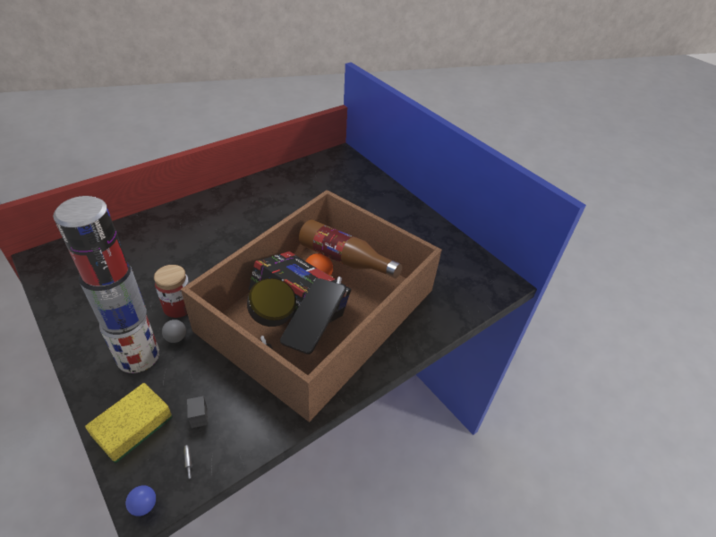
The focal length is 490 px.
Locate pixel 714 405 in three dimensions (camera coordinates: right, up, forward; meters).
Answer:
(1.219, -0.470, 1.691)

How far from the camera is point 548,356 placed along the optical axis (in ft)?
5.895

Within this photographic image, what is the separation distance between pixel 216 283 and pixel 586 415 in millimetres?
1324

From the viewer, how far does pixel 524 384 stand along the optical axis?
5.598 feet

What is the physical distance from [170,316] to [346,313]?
1.139ft

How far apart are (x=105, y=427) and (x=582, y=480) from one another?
52.57 inches

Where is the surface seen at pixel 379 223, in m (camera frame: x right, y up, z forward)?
(0.046, 0.096, 1.045)

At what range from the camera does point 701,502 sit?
1.452m

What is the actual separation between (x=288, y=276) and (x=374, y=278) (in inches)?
8.60

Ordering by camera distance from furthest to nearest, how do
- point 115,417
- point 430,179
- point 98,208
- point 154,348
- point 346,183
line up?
1. point 346,183
2. point 430,179
3. point 154,348
4. point 115,417
5. point 98,208

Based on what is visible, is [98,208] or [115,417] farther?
[115,417]

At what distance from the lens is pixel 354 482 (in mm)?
1433

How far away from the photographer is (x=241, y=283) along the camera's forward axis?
3.264 ft

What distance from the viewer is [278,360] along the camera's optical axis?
780mm

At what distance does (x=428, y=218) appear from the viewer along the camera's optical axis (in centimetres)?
125.0

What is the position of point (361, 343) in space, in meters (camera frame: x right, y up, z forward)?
(0.005, -0.130, 0.862)

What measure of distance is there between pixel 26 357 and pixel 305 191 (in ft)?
3.799

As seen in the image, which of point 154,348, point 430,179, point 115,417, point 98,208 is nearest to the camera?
point 98,208

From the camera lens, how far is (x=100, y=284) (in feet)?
2.383

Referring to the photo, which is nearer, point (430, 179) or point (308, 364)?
point (308, 364)

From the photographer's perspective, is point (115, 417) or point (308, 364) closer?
point (115, 417)

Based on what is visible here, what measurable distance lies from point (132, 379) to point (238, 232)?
42.4 centimetres

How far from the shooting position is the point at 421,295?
40.56 inches
